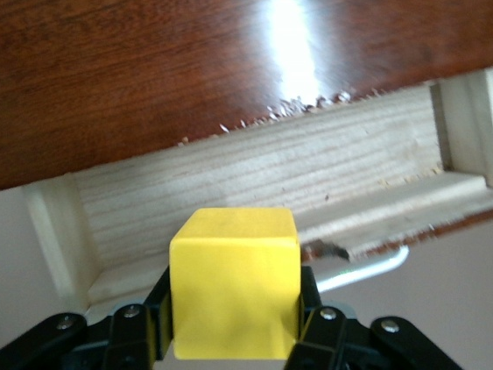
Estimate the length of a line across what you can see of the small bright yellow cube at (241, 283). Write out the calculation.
Real span ≈ 5.3 cm
Endpoints: (170, 283), (300, 283)
Span in the image = 300 - 170 = 130 px
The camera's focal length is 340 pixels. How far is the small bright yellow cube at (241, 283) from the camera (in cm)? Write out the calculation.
Distance = focal length × real span / span in the image = 340 × 5.3 / 130 = 13.9 cm
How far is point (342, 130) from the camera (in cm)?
28.2
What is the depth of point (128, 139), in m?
0.174
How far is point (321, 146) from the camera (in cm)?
28.0
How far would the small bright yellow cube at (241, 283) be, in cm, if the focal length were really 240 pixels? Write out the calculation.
Distance = focal length × real span / span in the image = 240 × 5.3 / 130 = 9.8 cm
